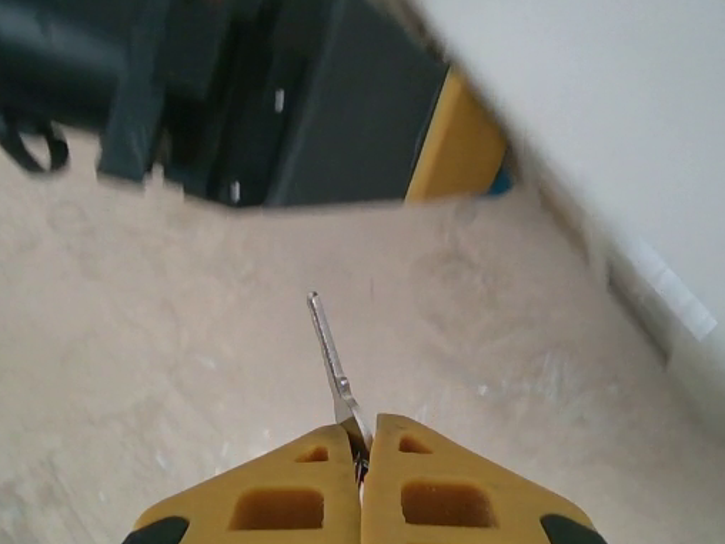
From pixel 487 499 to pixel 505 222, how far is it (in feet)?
0.500

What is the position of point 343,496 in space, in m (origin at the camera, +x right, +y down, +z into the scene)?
(-0.002, 0.027, 0.070)

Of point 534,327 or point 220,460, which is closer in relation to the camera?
point 534,327

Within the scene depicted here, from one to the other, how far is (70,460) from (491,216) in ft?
0.745

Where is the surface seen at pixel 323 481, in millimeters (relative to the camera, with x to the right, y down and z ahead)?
(-5, 27, 74)

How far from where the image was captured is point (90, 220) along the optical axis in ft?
1.051

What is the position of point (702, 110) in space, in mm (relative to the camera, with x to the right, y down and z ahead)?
(65, -31, 106)

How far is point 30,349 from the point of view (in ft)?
1.015

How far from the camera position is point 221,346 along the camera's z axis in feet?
0.826

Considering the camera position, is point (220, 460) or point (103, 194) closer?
point (220, 460)

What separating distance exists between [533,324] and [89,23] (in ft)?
0.524

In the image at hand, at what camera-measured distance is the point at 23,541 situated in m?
0.269

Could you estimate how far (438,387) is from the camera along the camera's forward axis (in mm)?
203

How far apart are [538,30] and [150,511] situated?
0.126m

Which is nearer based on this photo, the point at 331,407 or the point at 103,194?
the point at 331,407

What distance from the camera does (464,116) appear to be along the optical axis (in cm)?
14.9

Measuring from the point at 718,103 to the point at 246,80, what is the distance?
0.101 m

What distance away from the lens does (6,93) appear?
138 mm

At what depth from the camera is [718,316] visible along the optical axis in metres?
0.094

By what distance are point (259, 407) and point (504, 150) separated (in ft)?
0.464

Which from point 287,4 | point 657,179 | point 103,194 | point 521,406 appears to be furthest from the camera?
point 103,194

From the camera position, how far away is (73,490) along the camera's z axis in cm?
26.5

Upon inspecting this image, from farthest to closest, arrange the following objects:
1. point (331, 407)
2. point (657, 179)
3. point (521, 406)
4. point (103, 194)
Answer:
point (103, 194), point (331, 407), point (521, 406), point (657, 179)
